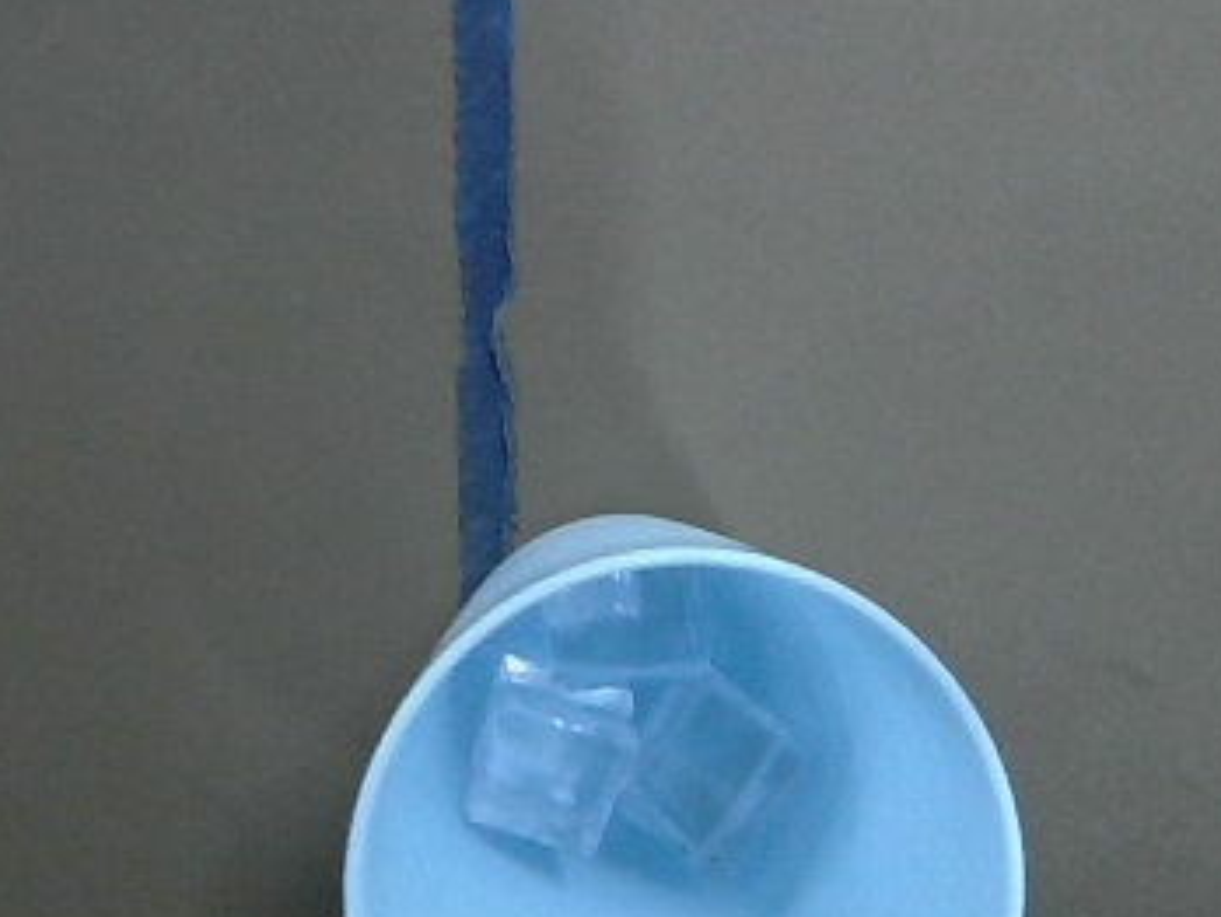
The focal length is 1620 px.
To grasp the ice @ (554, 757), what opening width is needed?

1.0in.

